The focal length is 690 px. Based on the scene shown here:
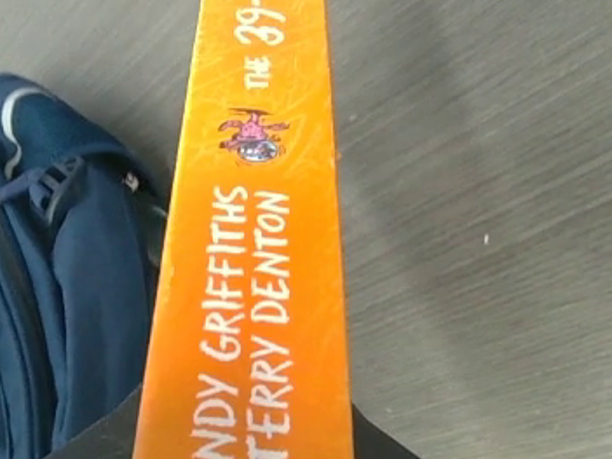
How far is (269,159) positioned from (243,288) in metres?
0.02

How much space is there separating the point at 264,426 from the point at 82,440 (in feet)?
0.12

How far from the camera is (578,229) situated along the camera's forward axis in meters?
0.27

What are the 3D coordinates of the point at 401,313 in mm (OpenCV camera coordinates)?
(43, 39, 314)

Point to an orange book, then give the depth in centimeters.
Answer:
(255, 187), 9.3 centimeters

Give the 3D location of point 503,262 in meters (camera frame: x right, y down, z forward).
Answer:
(0.080, 0.014, 0.286)

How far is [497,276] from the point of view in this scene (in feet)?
0.94

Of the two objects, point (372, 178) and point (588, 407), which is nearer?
point (588, 407)

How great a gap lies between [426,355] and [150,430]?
0.820ft

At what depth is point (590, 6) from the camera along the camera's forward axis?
0.27 metres

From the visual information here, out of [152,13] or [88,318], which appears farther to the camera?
[152,13]

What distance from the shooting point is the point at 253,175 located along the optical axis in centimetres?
9.4

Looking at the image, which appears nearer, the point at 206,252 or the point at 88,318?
the point at 206,252

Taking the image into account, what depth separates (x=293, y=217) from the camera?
0.293 ft

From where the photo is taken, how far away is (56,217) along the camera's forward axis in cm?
35.7

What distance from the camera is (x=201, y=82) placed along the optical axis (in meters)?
0.11

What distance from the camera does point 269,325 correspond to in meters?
0.08

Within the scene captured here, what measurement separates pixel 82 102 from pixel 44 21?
87mm
